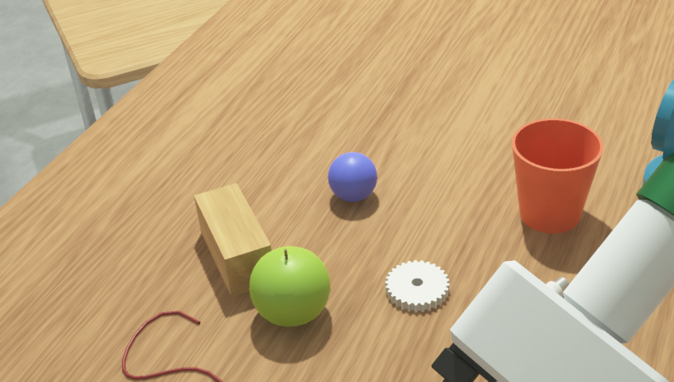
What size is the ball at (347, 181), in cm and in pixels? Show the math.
Real span ≈ 4.9 cm
Edges: (335, 194), (370, 159)
Span in the image = √((370 − 335)² + (194 − 159)²) = 49 px
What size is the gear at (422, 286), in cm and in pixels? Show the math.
Real span ≈ 5.6 cm
Edges: (385, 286), (448, 286)
Span in the image = 448 − 385 = 63 px
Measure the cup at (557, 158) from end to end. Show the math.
Real span ≈ 10.8 cm
Edges: (557, 118), (557, 232)
Span in the image = 232 − 118 = 114 px
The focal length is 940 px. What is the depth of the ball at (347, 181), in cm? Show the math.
Depth = focal length × real span / span in the image = 940 × 4.9 / 49 = 94.0 cm
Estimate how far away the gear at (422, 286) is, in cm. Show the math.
Depth = focal length × real span / span in the image = 940 × 5.6 / 63 = 83.6 cm
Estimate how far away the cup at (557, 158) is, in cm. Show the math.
Depth = focal length × real span / span in the image = 940 × 10.8 / 114 = 89.1 cm
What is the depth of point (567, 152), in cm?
91.1
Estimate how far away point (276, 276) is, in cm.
78.9
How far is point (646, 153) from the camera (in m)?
0.99
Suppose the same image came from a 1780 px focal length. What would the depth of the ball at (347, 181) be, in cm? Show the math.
Depth = focal length × real span / span in the image = 1780 × 4.9 / 49 = 178.0 cm
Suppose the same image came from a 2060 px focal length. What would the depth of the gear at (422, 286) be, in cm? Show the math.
Depth = focal length × real span / span in the image = 2060 × 5.6 / 63 = 183.1 cm
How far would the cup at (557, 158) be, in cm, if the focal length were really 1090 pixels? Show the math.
Depth = focal length × real span / span in the image = 1090 × 10.8 / 114 = 103.3 cm
